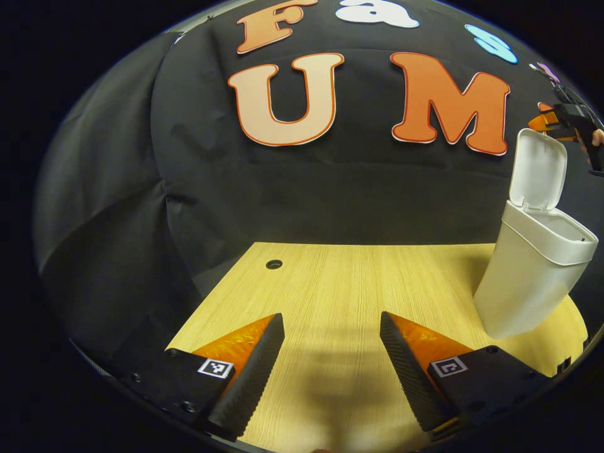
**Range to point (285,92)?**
Around 40.2 cm.

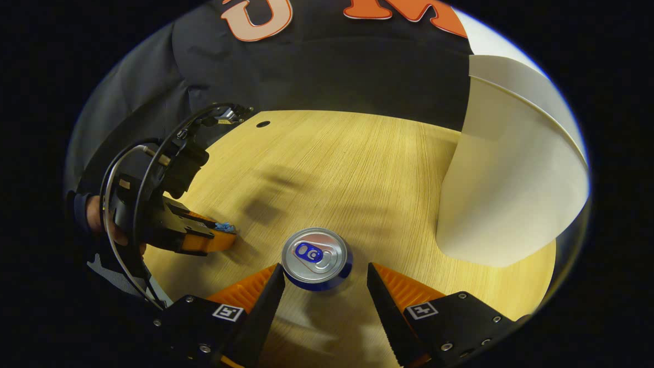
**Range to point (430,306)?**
Around 6.0 cm.

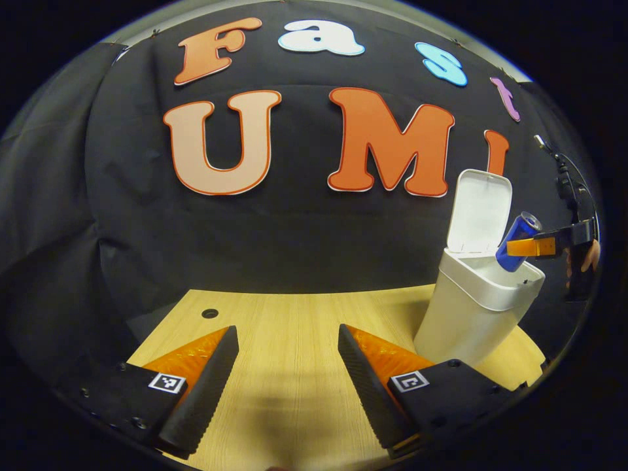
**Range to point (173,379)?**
Around 5.4 cm.

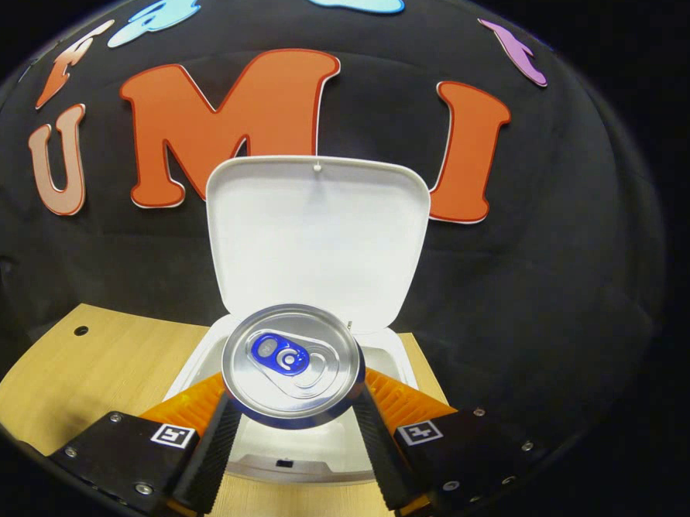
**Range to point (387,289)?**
Around 23.1 cm.

